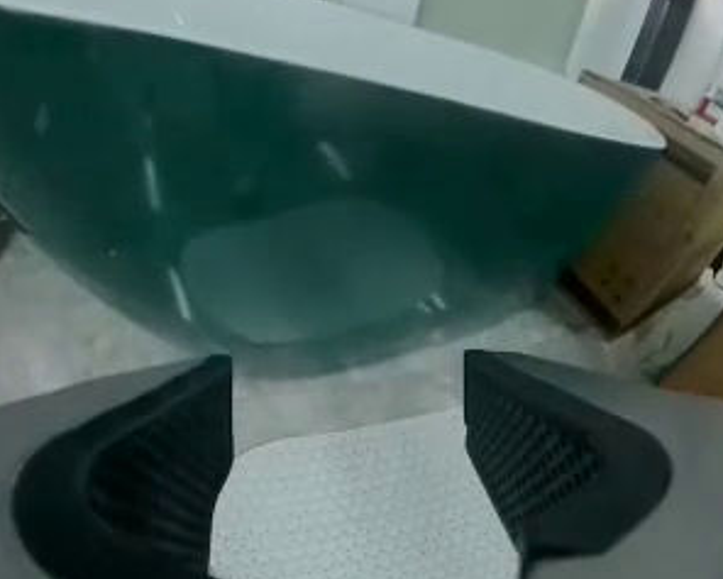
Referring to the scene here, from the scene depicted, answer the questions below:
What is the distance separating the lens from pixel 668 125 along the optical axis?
25.09 inches

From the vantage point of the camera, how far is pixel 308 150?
0.811 feet

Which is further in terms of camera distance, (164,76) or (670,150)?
(670,150)

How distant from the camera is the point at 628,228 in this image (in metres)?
0.79

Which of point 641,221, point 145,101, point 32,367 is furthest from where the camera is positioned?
point 641,221

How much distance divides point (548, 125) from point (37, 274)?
3.214 ft

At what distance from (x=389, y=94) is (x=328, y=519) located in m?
0.58

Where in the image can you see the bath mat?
(357,543)

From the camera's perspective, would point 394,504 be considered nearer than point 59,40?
No

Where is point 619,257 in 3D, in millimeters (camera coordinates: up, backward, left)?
(47, -833, -646)

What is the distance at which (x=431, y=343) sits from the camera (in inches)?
30.04

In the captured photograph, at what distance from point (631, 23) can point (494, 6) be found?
1.805ft

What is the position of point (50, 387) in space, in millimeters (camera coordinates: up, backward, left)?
(-206, -547, 533)

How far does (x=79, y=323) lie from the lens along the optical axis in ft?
2.09

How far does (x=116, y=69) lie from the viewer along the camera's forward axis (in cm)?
15.5

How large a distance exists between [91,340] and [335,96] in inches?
26.94

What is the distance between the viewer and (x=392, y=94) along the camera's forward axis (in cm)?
23.1

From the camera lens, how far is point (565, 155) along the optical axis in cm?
37.5
